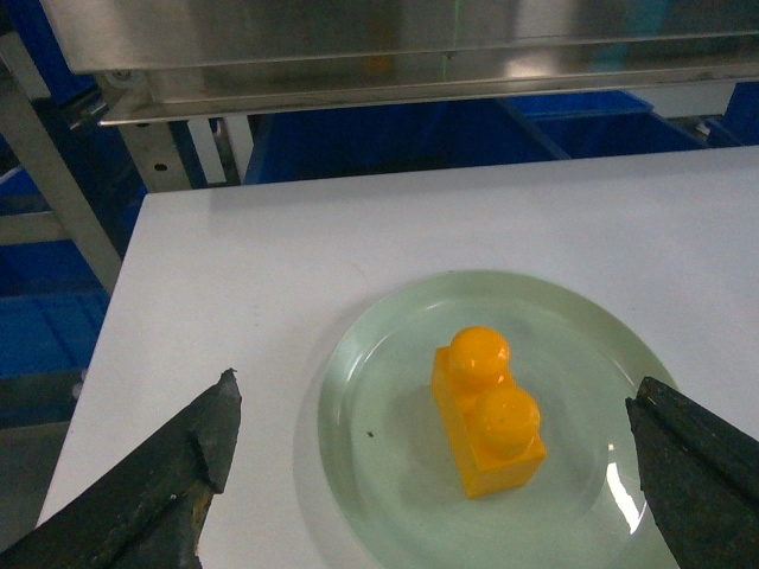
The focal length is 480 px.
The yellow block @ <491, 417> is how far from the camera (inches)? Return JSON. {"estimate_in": 7.5}
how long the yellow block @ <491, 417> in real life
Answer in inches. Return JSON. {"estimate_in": 2.9}
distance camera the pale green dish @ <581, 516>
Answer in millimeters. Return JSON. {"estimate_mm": 217}
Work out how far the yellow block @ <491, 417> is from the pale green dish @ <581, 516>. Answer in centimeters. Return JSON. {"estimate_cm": 7.5}
